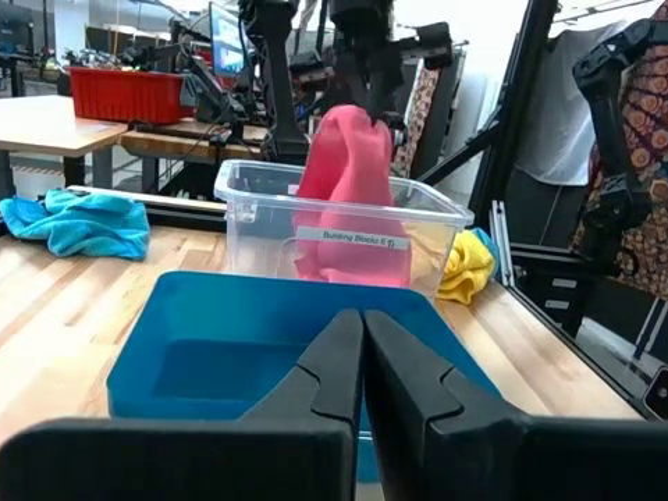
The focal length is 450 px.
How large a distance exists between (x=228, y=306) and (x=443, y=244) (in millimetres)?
219

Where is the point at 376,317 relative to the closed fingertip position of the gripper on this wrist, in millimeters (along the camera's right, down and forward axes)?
(2, -5, -10)

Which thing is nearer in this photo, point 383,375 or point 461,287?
point 383,375

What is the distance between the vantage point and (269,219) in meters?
0.427

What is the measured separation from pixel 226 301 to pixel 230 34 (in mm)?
3435

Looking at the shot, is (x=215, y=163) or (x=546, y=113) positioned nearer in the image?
(x=215, y=163)

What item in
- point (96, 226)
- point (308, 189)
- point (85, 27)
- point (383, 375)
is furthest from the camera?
point (85, 27)

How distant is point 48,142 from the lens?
4.542ft

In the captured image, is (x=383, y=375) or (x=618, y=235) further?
(x=618, y=235)

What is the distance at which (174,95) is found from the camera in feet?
7.024

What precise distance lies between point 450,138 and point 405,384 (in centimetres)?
561.1

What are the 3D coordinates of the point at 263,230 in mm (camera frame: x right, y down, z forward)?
(-67, -19, 432)

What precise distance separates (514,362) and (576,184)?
2840 millimetres

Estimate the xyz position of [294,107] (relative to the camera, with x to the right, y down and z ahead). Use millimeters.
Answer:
(-64, -228, 721)

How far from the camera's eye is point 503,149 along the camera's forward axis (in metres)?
0.750

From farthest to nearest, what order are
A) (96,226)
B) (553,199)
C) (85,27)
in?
(85,27)
(553,199)
(96,226)

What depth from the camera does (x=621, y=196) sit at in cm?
76.3

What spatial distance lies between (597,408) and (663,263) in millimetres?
2064

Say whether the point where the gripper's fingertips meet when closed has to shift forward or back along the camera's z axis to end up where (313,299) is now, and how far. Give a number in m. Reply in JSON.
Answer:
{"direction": "forward", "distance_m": 0.318}

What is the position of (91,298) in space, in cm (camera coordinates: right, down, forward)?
(-26.5, 5.2, 48.4)

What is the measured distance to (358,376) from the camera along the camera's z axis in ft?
0.236

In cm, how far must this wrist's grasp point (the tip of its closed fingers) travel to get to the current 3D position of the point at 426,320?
30.9

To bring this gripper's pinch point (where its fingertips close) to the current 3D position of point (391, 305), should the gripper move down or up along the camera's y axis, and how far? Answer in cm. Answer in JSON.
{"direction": "down", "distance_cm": 3.2}

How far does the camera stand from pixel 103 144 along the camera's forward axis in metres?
1.597

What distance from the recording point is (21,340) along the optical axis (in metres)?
0.396

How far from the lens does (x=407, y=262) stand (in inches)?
17.92

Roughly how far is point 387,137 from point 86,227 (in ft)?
1.308
